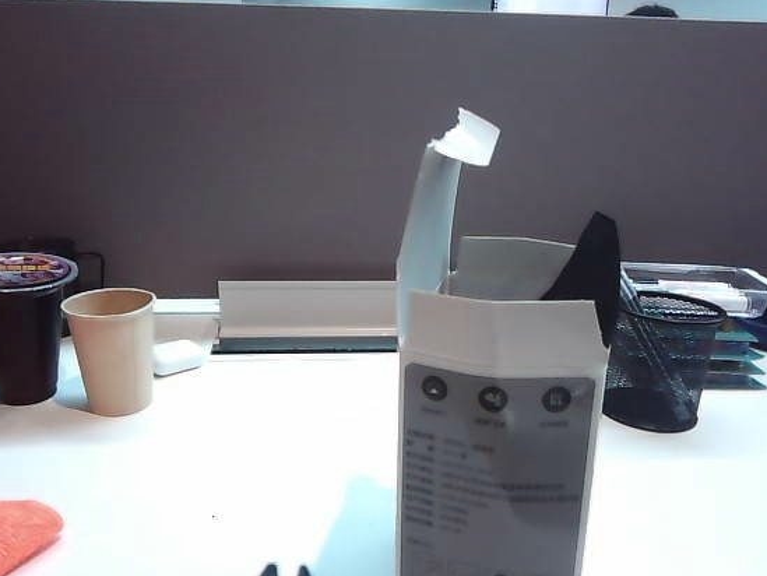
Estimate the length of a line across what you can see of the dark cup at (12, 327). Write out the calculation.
True size ~ 13.3 cm
Edge pixels: (12, 252), (12, 404)
Apparent size = 404 - 252 = 152 px
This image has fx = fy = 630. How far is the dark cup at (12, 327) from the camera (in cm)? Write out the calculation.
Depth = focal length * true size / apparent size = 630 * 13.3 / 152 = 55.1 cm
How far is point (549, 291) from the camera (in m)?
0.34
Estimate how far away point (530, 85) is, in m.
0.71
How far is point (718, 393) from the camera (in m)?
0.60
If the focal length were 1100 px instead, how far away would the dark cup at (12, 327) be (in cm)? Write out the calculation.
Depth = focal length * true size / apparent size = 1100 * 13.3 / 152 = 96.2 cm
